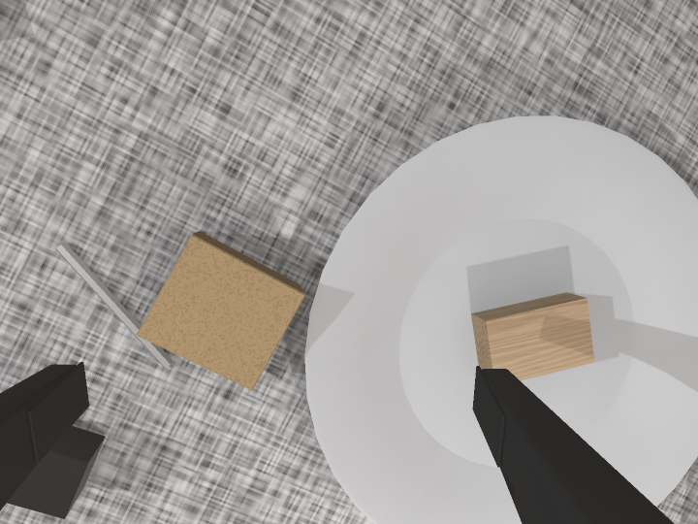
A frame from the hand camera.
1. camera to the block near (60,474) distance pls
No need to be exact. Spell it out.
ten inches
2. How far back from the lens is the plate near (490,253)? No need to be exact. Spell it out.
twelve inches
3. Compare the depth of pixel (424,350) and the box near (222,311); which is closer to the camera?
the box near (222,311)
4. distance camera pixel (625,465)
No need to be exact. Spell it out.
thirteen inches
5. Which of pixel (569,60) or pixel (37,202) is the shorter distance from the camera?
pixel (37,202)
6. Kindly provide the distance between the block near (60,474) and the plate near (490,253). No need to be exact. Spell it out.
ten inches
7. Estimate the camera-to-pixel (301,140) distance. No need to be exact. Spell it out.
eleven inches
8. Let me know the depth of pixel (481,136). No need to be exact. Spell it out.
eleven inches
